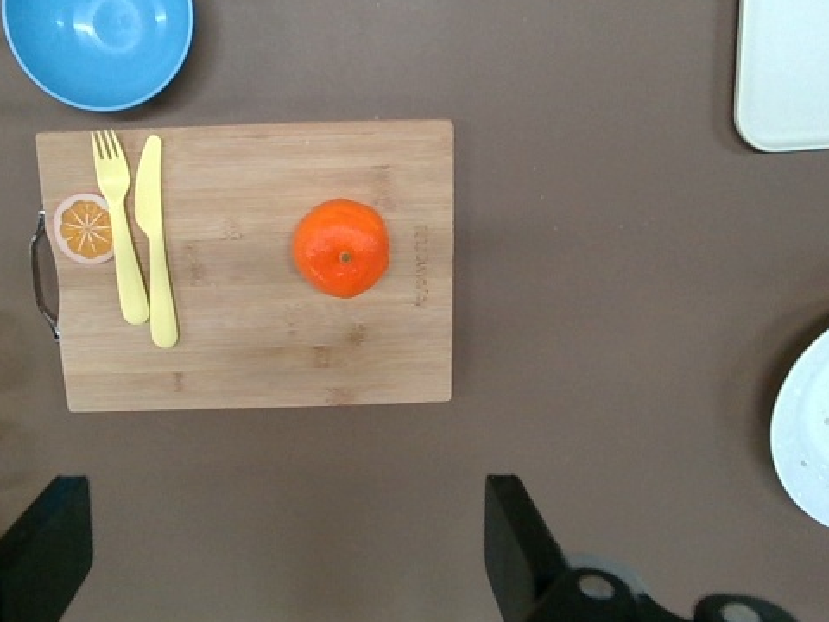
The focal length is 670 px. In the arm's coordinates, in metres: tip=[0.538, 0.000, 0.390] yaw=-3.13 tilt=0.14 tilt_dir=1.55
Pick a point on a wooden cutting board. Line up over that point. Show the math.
Wooden cutting board: at (266, 342)
Where the gripper would land: (319, 215)
Offset right in the image: about -0.047 m
Offset up in the image: about -0.115 m
Image right, in the arm's axes = (cos(yaw), sin(yaw)) = (cos(-3.13), sin(-3.13)) = (-1.000, -0.012)
Image up, in the arm's axes = (-sin(yaw), cos(yaw)) = (0.012, -1.000)
Move = offset right * image right + offset up * image up = -0.047 * (-1.000, -0.012) + (-0.115) * (0.012, -1.000) = (0.046, 0.116) m
Target = tip + move = (0.538, 0.000) + (0.046, 0.116) = (0.584, 0.116) m
Distance to move = sqrt(0.046^2 + 0.116^2) = 0.125 m
Lined up already (within 0.02 m)? 0.125 >= 0.02, so no
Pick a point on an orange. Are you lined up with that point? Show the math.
Orange: at (339, 242)
Where the gripper would land: (319, 215)
Offset right in the image: about 0.015 m
Offset up in the image: about -0.017 m
Image right, in the arm's axes = (cos(yaw), sin(yaw)) = (cos(-3.13), sin(-3.13)) = (-1.000, -0.012)
Image up, in the arm's axes = (-sin(yaw), cos(yaw)) = (0.012, -1.000)
Move = offset right * image right + offset up * image up = 0.015 * (-1.000, -0.012) + (-0.017) * (0.012, -1.000) = (-0.015, 0.017) m
Target = tip + move = (0.538, 0.000) + (-0.015, 0.017) = (0.523, 0.017) m
Distance to move = sqrt((-0.015)^2 + 0.017^2) = 0.023 m
Lined up (within 0.02 m)? 0.023 >= 0.02, so no
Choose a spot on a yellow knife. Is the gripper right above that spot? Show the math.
Yellow knife: at (147, 182)
Where the gripper would land: (319, 215)
Offset right in the image: about -0.136 m
Offset up in the image: about 0.022 m
Image right, in the arm's axes = (cos(yaw), sin(yaw)) = (cos(-3.13), sin(-3.13)) = (-1.000, -0.012)
Image up, in the arm's axes = (-sin(yaw), cos(yaw)) = (0.012, -1.000)
Move = offset right * image right + offset up * image up = -0.136 * (-1.000, -0.012) + 0.022 * (0.012, -1.000) = (0.136, -0.020) m
Target = tip + move = (0.538, 0.000) + (0.136, -0.020) = (0.674, -0.020) m
Distance to move = sqrt(0.136^2 + (-0.020)^2) = 0.137 m
Lined up (within 0.02 m)? 0.137 >= 0.02, so no
